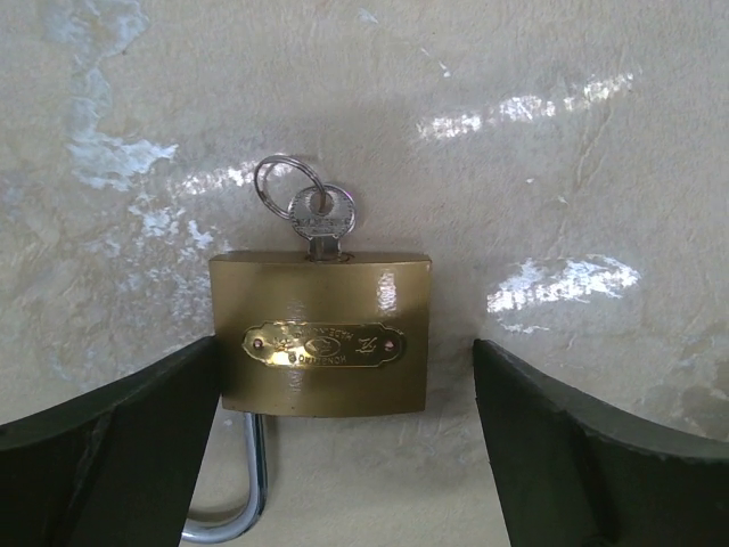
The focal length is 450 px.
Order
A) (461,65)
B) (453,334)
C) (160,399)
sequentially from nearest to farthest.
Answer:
(160,399) → (461,65) → (453,334)

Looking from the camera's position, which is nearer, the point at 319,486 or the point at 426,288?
the point at 426,288

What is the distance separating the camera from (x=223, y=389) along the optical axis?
14.0 cm

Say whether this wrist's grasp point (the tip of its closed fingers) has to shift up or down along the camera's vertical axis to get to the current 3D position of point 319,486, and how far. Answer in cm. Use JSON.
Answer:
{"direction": "down", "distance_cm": 5.4}

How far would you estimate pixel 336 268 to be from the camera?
5.07 inches

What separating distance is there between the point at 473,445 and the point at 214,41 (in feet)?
0.516

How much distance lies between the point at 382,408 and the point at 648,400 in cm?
9.6

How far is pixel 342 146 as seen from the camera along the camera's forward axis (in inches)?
5.33

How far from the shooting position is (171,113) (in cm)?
13.3

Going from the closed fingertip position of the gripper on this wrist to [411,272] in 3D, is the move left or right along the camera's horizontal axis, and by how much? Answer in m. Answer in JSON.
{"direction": "right", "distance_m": 0.020}

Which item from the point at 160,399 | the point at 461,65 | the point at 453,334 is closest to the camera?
the point at 160,399

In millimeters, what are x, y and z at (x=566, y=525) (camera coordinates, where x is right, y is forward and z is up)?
(35, 79, -45)

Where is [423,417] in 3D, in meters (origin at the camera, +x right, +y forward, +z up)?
(0.018, 0.158, -0.050)

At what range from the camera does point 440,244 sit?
143mm

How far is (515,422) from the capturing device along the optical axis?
106 mm

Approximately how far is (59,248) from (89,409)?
8.2 centimetres

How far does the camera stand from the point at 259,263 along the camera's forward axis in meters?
0.128

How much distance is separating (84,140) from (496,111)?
0.413 feet

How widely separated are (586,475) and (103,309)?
14.9cm

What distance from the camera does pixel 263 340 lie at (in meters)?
0.134

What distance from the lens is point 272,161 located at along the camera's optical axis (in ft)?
0.447

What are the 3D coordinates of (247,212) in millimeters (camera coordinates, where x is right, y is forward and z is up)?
(-39, 140, 20)

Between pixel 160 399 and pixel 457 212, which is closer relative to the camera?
pixel 160 399

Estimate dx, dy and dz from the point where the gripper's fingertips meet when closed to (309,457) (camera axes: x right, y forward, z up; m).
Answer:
(-0.015, 0.014, -0.042)

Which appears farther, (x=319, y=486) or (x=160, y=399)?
(x=319, y=486)

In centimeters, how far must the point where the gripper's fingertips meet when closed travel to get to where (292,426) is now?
3.8

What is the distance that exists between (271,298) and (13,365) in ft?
0.337
